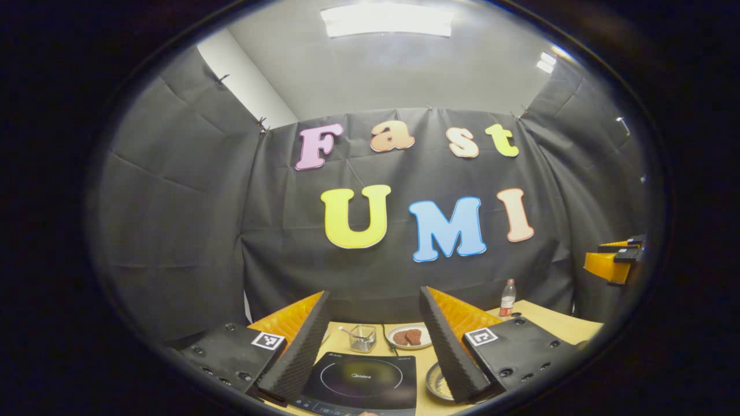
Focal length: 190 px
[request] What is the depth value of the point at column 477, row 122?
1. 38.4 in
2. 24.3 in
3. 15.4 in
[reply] 1
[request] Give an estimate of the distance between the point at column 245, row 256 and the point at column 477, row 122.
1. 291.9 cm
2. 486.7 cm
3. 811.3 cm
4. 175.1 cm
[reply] 4
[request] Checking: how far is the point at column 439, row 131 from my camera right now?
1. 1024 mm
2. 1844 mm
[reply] 1
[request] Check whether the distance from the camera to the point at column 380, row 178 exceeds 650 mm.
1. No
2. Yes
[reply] 2
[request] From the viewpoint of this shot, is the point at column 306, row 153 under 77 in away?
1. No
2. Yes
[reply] 2
